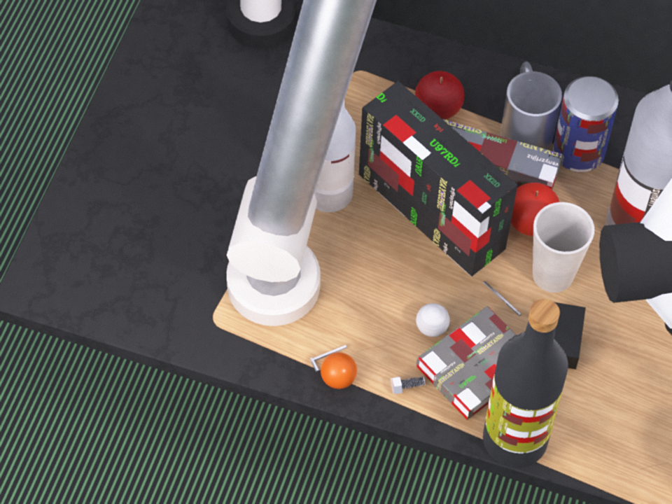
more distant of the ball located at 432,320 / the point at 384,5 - The point at 384,5.
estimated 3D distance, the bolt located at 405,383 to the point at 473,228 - 0.2 metres.
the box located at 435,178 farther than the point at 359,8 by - 0.5 metres.
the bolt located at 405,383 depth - 2.2 metres.
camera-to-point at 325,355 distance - 2.2 metres.
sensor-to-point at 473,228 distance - 2.2 metres.
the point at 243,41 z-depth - 2.4 metres.
